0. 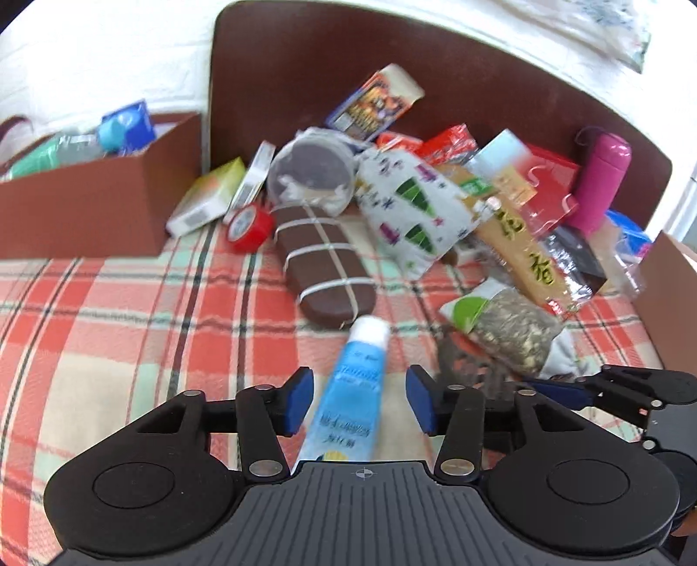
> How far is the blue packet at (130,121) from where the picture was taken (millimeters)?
Roughly 245 mm from the viewpoint.
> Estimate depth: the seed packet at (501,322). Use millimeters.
It's roughly 245 mm from the lens.
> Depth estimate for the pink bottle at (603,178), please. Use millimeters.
369 mm, roughly.
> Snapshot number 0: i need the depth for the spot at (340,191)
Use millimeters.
Around 343 mm.
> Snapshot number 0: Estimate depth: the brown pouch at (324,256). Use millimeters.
About 257 mm.
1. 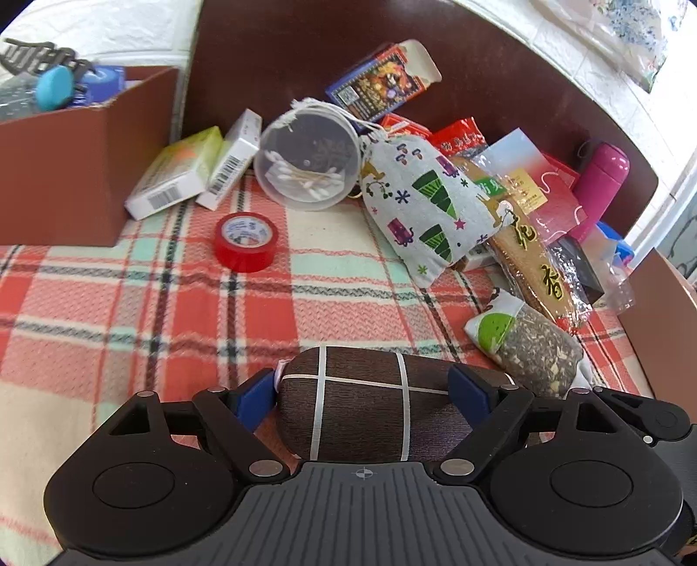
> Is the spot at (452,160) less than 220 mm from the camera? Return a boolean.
False
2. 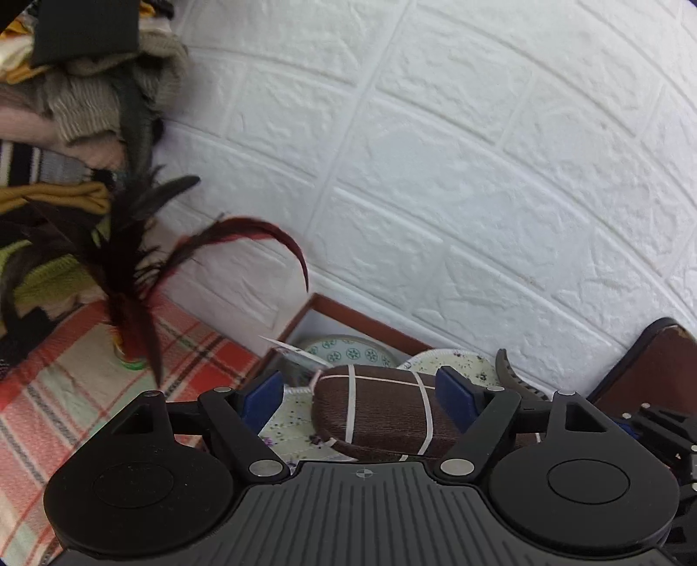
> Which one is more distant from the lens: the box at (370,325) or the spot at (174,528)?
The box at (370,325) sits farther back.
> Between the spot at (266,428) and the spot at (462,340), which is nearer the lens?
Looks like the spot at (266,428).
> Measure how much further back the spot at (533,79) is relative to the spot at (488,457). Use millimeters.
by 107 mm
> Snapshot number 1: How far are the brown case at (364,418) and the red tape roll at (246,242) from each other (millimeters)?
Close to 145 mm.
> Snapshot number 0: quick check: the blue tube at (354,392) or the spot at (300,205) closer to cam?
It's the blue tube at (354,392).
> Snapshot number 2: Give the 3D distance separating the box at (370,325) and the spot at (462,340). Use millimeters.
Around 83 mm, point to point.
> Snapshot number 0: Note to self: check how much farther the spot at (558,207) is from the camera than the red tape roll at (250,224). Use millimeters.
The spot at (558,207) sits 42 mm further back.
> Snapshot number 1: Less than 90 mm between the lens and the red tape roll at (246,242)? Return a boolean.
False
